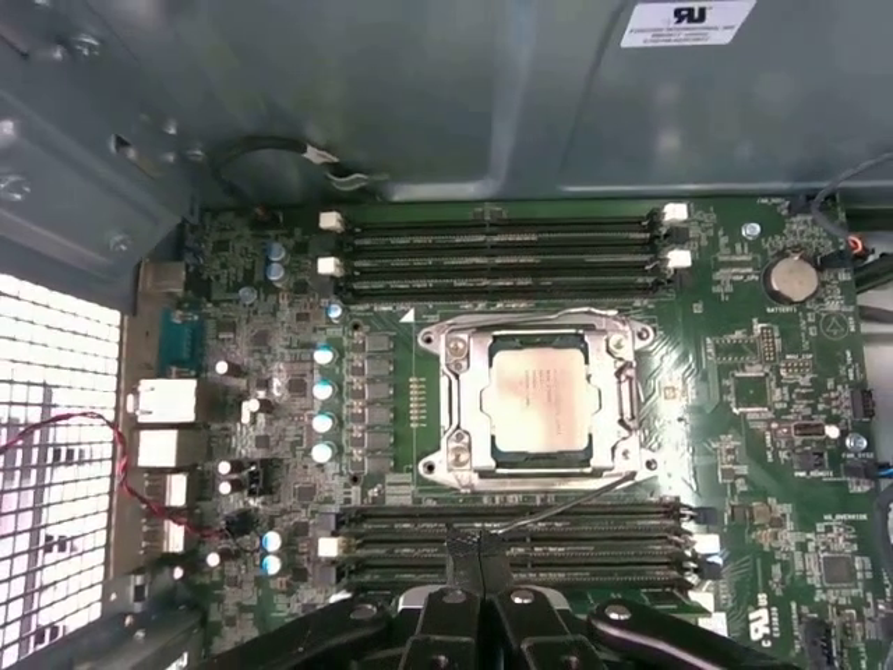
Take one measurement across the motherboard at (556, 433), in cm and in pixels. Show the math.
True size ≈ 28.5 cm
Edge pixels: (207, 433), (869, 433)
Apparent size = 869 - 207 = 662 px
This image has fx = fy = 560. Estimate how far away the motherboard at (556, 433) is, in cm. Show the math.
Distance from the camera = focal length × true size / apparent size = 560 × 28.5 / 662 = 24.1 cm
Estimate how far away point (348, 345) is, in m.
0.245
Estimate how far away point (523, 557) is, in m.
0.226
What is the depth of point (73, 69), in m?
0.144
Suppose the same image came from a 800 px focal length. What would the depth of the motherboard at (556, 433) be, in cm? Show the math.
Distance from the camera = focal length × true size / apparent size = 800 × 28.5 / 662 = 34.4 cm
